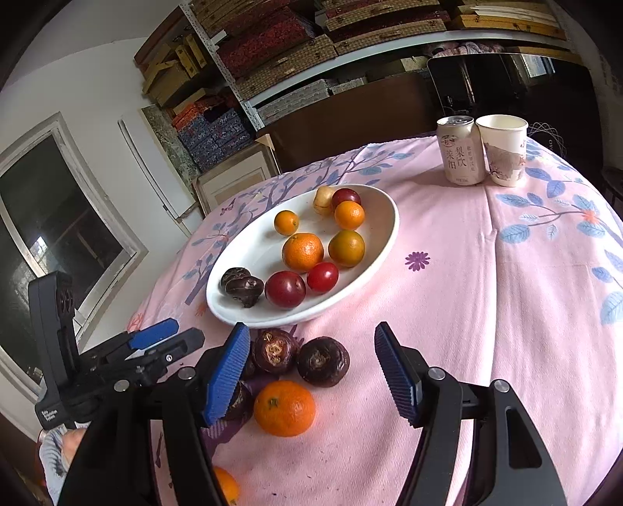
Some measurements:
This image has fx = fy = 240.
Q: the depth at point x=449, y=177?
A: Roughly 11.1 inches
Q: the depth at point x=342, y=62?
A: Roughly 30.9 inches
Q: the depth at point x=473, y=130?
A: Roughly 8.4 inches
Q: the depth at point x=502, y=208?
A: Roughly 8.1 inches
